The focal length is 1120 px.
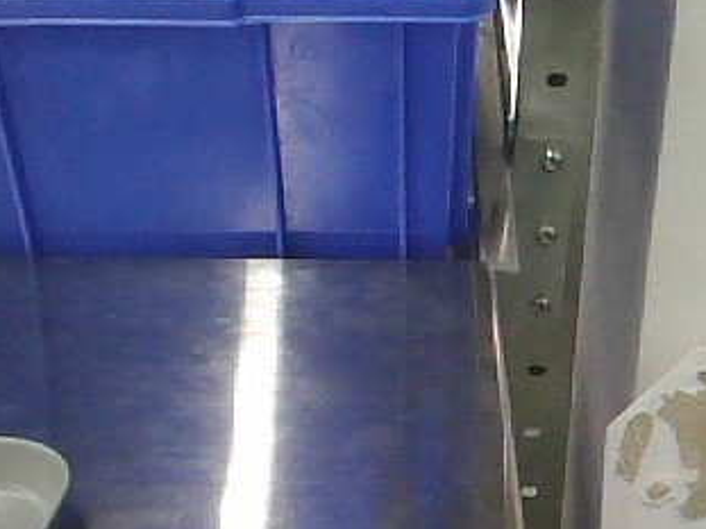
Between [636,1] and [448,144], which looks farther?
[636,1]

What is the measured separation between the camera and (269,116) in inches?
21.29

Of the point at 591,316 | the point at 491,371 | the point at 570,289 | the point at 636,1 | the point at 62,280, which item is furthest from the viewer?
the point at 591,316

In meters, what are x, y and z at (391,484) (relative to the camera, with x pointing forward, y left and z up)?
(0.374, -0.013, -0.075)

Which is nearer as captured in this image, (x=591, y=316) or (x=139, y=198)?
(x=139, y=198)

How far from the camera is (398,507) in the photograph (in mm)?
362

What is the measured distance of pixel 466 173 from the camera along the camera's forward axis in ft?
1.855

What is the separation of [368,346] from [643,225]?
377 millimetres

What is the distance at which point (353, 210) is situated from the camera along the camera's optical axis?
22.12 inches

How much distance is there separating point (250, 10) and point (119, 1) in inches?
2.26

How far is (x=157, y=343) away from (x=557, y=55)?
0.300 m

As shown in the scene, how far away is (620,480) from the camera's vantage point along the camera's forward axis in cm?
80.5

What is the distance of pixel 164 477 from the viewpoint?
383 millimetres

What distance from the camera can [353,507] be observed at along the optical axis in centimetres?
36.3

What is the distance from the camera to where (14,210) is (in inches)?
22.58

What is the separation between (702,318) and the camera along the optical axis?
78.4 cm

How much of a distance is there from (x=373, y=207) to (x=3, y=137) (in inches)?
7.14

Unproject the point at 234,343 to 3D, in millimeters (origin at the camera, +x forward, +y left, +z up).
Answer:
(474, 50, -34)

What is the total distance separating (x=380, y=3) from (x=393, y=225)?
0.378 feet

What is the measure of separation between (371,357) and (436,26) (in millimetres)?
159

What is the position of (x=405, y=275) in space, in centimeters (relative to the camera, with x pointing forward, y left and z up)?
(53.1, -2.5, -0.5)

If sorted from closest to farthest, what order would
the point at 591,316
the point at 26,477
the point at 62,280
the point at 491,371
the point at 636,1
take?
1. the point at 26,477
2. the point at 491,371
3. the point at 62,280
4. the point at 636,1
5. the point at 591,316
